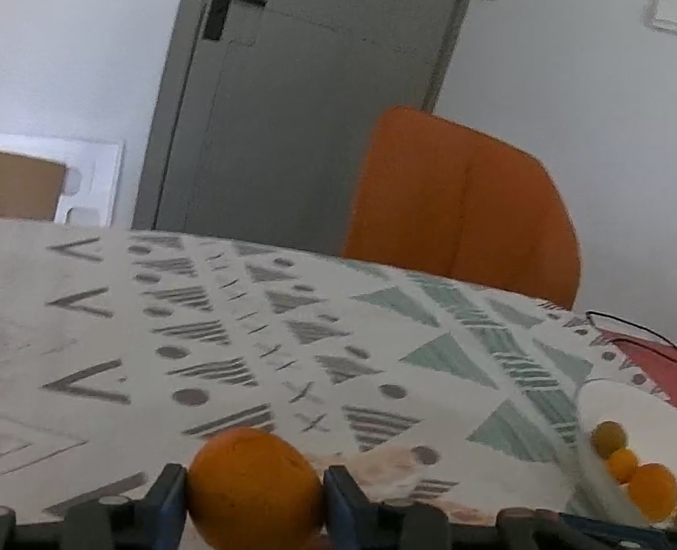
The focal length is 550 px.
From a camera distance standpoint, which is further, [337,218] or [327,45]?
[337,218]

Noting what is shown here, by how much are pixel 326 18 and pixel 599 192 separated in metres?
0.925

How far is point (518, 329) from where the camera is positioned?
515mm

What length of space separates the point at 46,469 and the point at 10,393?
54 mm

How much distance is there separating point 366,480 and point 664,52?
3.971 feet

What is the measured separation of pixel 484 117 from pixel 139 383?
151.2cm

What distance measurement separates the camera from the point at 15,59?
1257 mm

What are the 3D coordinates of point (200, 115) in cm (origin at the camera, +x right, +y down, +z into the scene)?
(-38.9, -47.7, 153.5)

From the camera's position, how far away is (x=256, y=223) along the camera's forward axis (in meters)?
1.739

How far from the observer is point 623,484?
0.308 meters

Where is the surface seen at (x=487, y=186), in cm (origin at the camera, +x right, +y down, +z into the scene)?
(25.0, -15.0, 88.6)

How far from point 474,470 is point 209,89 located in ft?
4.771

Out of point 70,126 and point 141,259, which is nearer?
point 141,259

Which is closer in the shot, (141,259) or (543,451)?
(543,451)

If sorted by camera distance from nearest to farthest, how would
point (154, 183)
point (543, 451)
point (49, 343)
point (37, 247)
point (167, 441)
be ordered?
point (167, 441), point (49, 343), point (543, 451), point (37, 247), point (154, 183)

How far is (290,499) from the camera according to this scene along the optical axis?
0.414 feet

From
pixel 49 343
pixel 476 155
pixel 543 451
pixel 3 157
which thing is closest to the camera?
pixel 49 343

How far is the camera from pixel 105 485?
19.3 cm

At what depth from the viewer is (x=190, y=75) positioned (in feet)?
4.832

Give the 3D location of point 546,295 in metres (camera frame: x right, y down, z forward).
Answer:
(0.355, 0.026, 0.891)

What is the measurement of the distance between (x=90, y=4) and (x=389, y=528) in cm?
158.4

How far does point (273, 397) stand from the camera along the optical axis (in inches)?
11.09

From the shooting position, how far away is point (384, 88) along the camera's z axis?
5.605 ft
